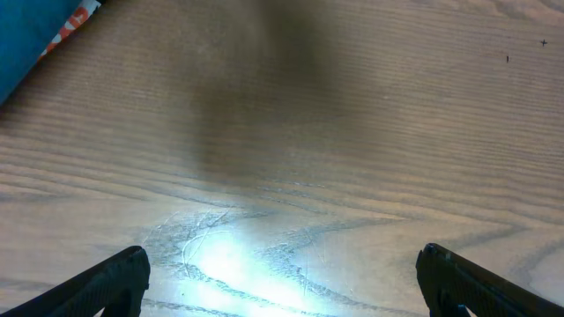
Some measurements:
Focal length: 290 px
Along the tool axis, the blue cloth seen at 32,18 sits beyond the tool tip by 4.1 in.
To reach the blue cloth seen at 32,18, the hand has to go left.
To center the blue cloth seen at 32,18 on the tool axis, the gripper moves 5.4 in left and 2.9 in up.
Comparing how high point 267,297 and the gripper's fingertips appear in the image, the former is lower.
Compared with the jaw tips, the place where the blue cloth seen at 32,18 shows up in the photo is higher.
